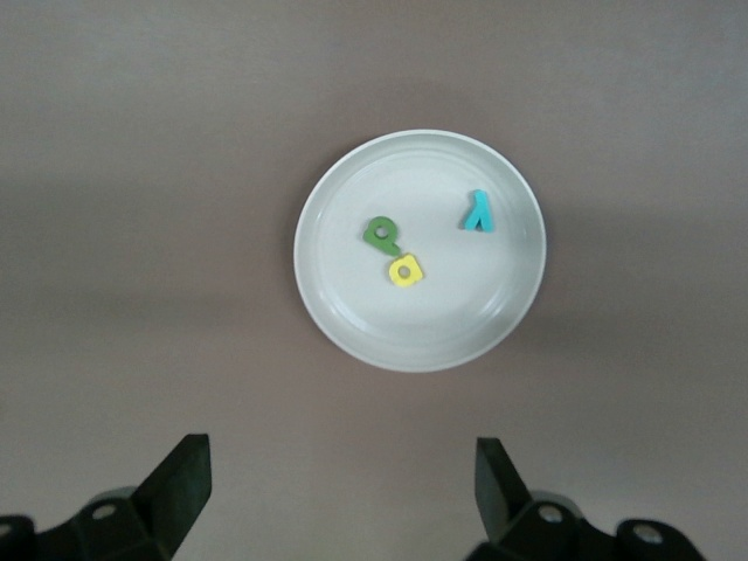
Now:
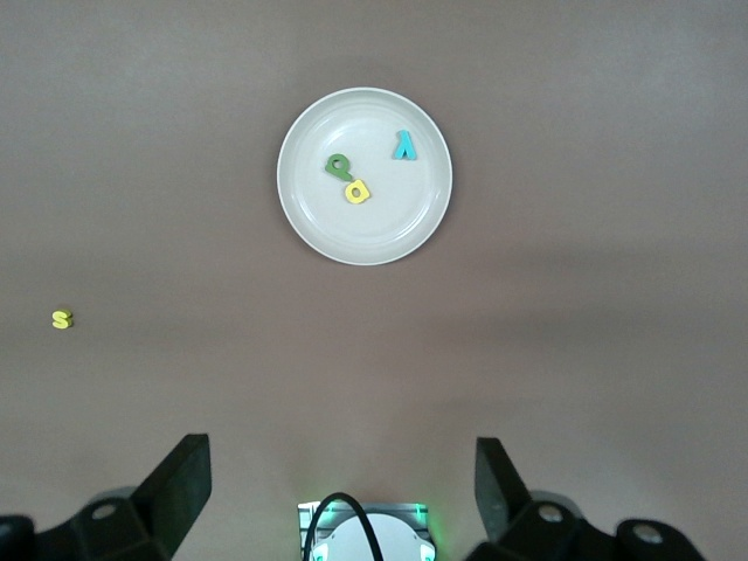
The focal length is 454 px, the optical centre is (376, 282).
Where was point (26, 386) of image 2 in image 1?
out of view
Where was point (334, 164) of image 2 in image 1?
[377, 231]
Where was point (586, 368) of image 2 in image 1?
[679, 504]
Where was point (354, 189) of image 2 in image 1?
[402, 268]
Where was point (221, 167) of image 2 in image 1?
[212, 224]
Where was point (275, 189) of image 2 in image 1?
[288, 259]
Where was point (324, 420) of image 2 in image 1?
[332, 548]
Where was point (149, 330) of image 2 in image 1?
[100, 430]
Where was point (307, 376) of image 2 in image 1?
[315, 497]
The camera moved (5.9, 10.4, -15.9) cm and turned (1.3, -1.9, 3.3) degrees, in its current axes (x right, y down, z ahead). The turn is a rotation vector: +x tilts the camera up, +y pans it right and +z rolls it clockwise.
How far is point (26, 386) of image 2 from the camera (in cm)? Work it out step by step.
In image 1: out of view, so can't triangulate
Depth ~ 61.9 cm
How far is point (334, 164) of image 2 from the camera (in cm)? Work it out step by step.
In image 1: (377, 231)
Lens distortion: small
Without the rotation = (377, 231) rotated by (-1.3, 1.9, -3.3) degrees = (389, 241)
Parallax in y = 241 - 164 = 77 px
Pixels from centre = 241 - 282 = -41 px
Depth = (focal length * move down - pixels from centre * move ahead) / parallax = (454 * 10.4 - (-41) * (-15.9)) / 77 = (4721.6 - 651.9) / 77 = 4069.7 / 77 = 52.9 cm
